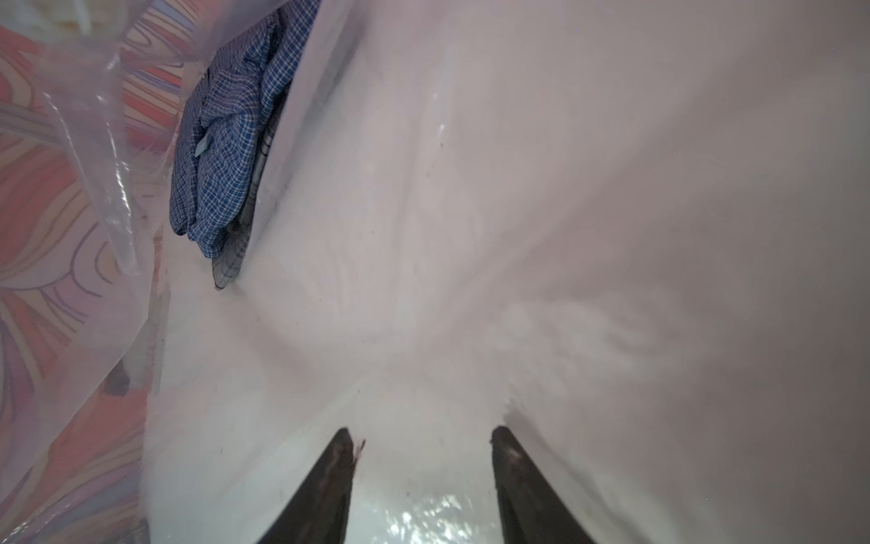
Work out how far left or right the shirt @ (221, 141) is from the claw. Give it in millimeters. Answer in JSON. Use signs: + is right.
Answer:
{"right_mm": -209}
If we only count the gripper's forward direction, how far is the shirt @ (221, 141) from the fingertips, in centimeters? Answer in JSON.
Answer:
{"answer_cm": 26.8}
